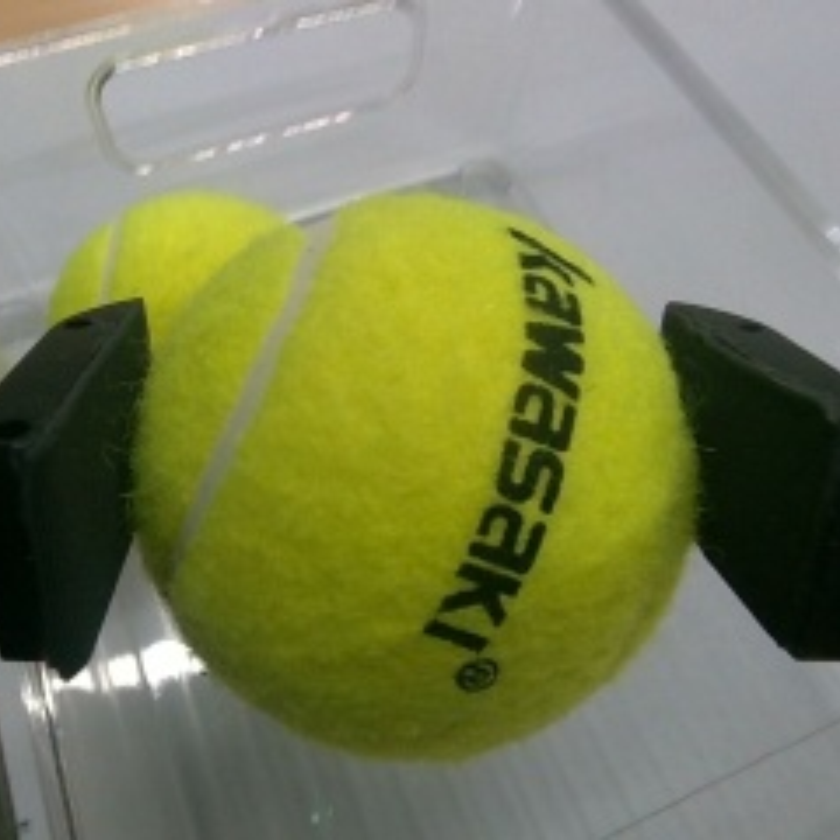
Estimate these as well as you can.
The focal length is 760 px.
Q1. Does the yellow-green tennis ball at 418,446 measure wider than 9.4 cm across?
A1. No.

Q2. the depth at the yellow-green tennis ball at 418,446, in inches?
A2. ~3.0 in.

